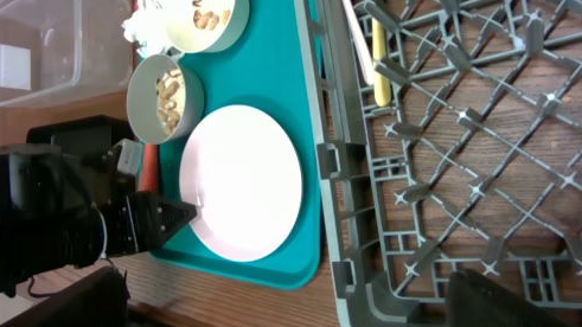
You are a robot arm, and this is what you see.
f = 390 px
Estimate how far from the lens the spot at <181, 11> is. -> 49.9cm
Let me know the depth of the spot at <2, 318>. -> 85.7cm
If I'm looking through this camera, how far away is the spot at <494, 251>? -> 28.7cm
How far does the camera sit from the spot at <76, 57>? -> 50.7cm
